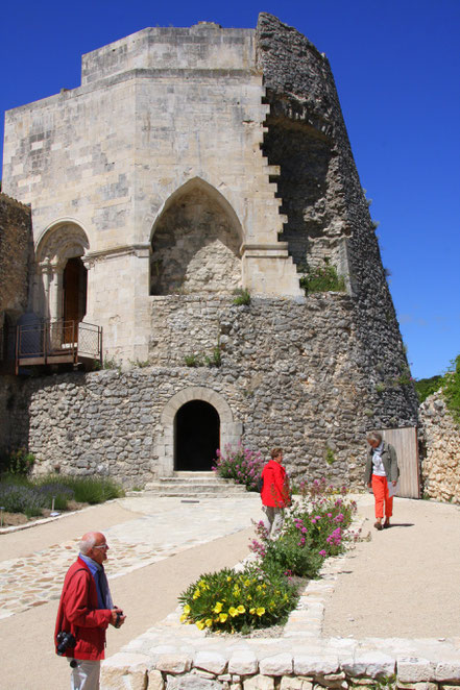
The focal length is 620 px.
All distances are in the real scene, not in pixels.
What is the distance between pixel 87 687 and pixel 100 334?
12.4 meters

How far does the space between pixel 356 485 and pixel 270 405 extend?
263 cm

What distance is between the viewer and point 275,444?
13938mm

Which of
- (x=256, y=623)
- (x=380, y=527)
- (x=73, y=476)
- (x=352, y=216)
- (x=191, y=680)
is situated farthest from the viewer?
(x=352, y=216)

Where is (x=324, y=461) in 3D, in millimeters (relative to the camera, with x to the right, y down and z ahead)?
(2168, 2656, 14055)

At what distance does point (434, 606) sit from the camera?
191 inches

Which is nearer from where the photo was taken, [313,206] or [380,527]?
[380,527]

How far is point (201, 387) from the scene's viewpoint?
1416 cm

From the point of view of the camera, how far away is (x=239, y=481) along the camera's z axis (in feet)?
43.9

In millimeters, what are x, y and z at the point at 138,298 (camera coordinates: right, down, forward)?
(-2256, -1141, 15125)

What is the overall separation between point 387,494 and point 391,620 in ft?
13.6

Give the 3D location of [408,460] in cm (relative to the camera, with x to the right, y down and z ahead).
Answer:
(370, 239, 1277)

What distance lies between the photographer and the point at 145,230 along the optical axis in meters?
15.3

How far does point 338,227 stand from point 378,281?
76.0 inches

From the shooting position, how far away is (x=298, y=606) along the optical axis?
5023 millimetres

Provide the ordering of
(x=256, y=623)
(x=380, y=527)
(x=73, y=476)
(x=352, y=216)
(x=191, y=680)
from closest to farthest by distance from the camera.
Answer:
(x=191, y=680) < (x=256, y=623) < (x=380, y=527) < (x=73, y=476) < (x=352, y=216)

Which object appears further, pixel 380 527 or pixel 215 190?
pixel 215 190

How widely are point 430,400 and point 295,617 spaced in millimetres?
8252

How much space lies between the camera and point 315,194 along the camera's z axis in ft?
56.2

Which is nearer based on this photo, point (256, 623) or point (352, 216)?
point (256, 623)

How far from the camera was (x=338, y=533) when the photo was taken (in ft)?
23.1

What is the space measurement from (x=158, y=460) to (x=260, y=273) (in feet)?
16.8

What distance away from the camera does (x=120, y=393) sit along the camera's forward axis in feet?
47.6
